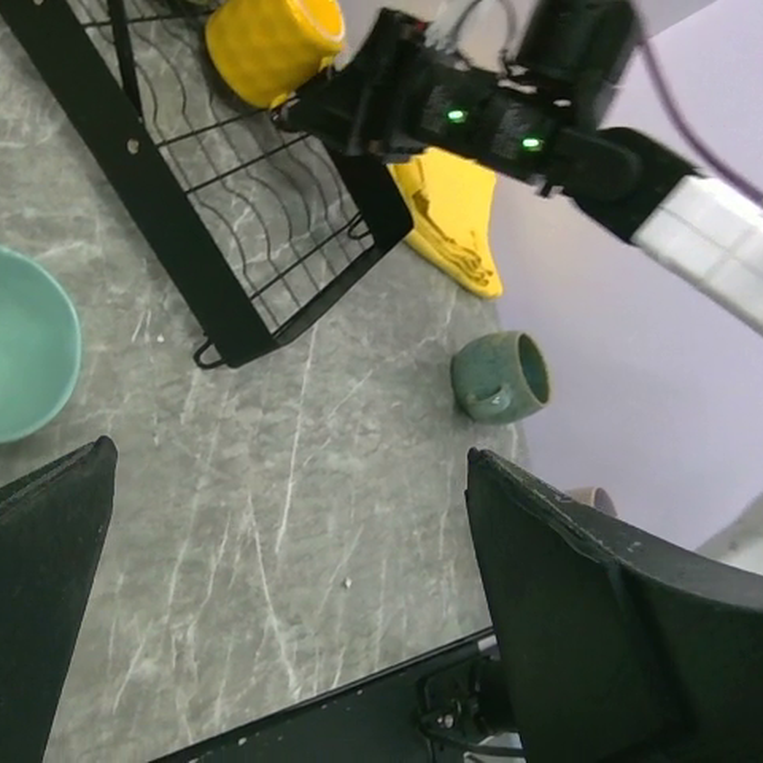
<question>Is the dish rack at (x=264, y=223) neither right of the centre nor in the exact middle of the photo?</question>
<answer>Yes</answer>
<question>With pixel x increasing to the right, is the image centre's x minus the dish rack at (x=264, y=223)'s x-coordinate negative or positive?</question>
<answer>Positive</answer>
